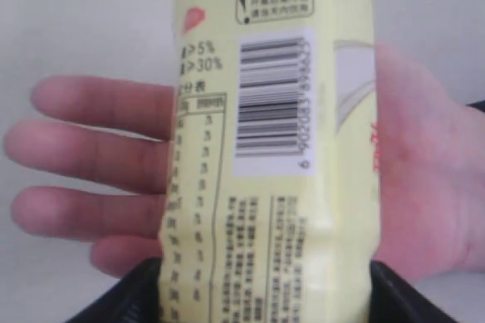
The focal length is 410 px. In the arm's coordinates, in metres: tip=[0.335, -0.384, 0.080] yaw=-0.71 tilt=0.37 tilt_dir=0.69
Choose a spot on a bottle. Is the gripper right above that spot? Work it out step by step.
Bottle: pixel (274, 208)
Where the gripper would land: (269, 289)
Offset right in the picture ≈ -0.002 m
Offset up in the picture ≈ 0.025 m
Picture right, in the arm's axes = (cos(yaw), sin(yaw)) = (cos(-0.71), sin(-0.71)) = (0.758, -0.652)
Picture up, in the arm's axes = (-sin(yaw), cos(yaw)) = (0.652, 0.758)
Move = offset right × picture right + offset up × picture up = -0.002 × (0.758, -0.652) + 0.025 × (0.652, 0.758) = (0.015, 0.020) m
New position = tip + move = (0.335, -0.384) + (0.015, 0.020) = (0.350, -0.364) m
Length of the move = √(0.015² + 0.020²) = 0.025 m
Lined up (within 0.02 m)? 0.025 ≥ 0.02, so no
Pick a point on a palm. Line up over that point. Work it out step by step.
Palm: pixel (432, 191)
Where the gripper would land: (269, 289)
Offset right in the picture ≈ 0.057 m
Offset up in the picture ≈ 0.028 m
Picture right, in the arm's axes = (cos(yaw), sin(yaw)) = (cos(-0.71), sin(-0.71)) = (0.758, -0.652)
Picture up, in the arm's axes = (-sin(yaw), cos(yaw)) = (0.652, 0.758)
Move = offset right × picture right + offset up × picture up = 0.057 × (0.758, -0.652) + 0.028 × (0.652, 0.758) = (0.061, -0.016) m
New position = tip + move = (0.335, -0.384) + (0.061, -0.016) = (0.396, -0.400) m
Length of the move = √(0.061² + (-0.016)²) = 0.063 m
Lined up already (within 0.02 m)? 0.063 ≥ 0.02, so no
